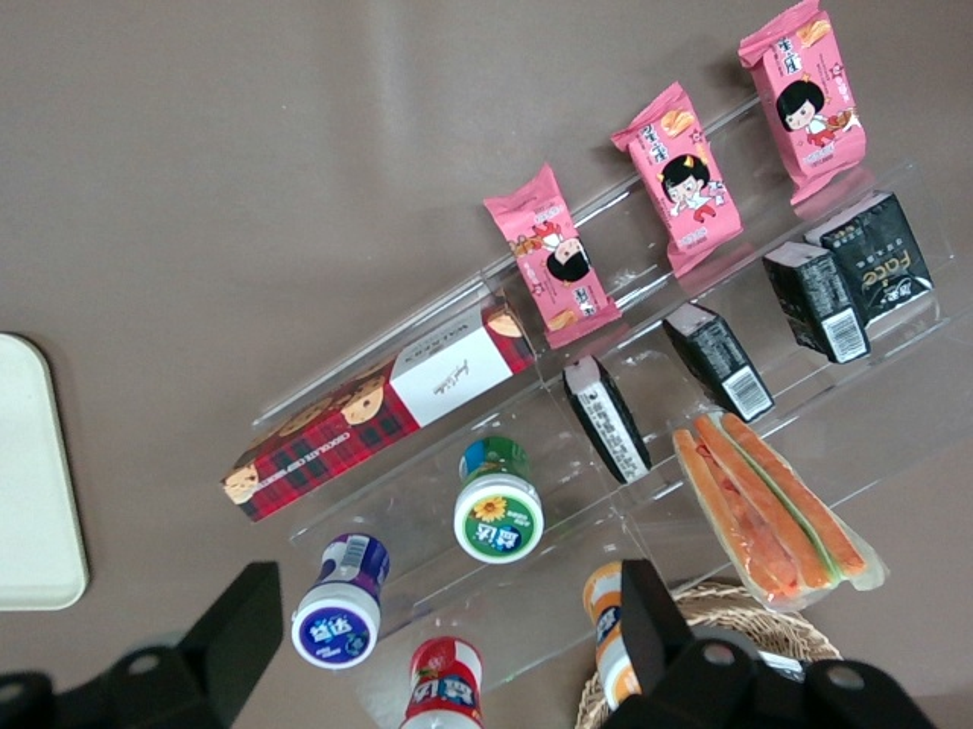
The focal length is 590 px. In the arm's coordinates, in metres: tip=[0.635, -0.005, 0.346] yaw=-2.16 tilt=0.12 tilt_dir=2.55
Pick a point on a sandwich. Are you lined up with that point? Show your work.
Sandwich: at (773, 508)
Spot straight below the gripper: (479, 356)
Error right in the image ≈ 0.154 m
Error up in the image ≈ -0.061 m
Image right, in the arm's axes = (cos(yaw), sin(yaw)) = (cos(-2.16), sin(-2.16)) = (-0.556, -0.831)
Image up, in the arm's axes = (-sin(yaw), cos(yaw)) = (0.831, -0.556)
Move = error right × image right + error up × image up = 0.154 × (-0.556, -0.831) + (-0.061) × (0.831, -0.556) = (-0.136, -0.094) m
Goal = tip + move = (0.635, -0.005) + (-0.136, -0.094) = (0.499, -0.099) m
Distance to move = √((-0.136)² + (-0.094)²) = 0.165 m
Lined up (within 0.02 m)? 0.165 ≥ 0.02, so no
